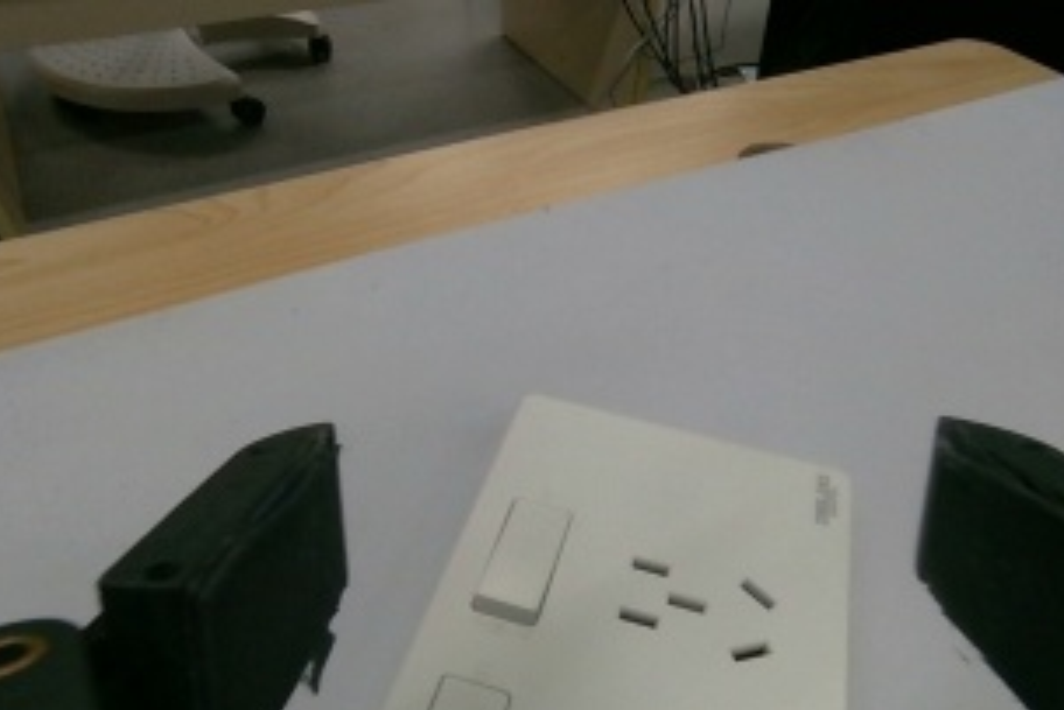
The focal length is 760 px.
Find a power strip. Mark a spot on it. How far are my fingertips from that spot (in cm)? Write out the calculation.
Where the fingertips would meet: at (615, 470), depth ≈ 11.4 cm
Power strip: at (614, 708), depth ≈ 14.2 cm
Ahead = object depth - fingertip depth = 14.2 - 11.4 = 2.8 cm
Right of the fingertips ≈ 0.2 cm
Down from the fingertips ≈ 4.7 cm
Straight-line distance = sqrt(ahead^2 + right^2 + down^2) = sqrt(2.8^2 + 0.2^2 + 4.7^2) = 5.5 cm
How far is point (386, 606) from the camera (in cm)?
18.0
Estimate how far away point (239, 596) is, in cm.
7.0
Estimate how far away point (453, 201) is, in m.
0.335
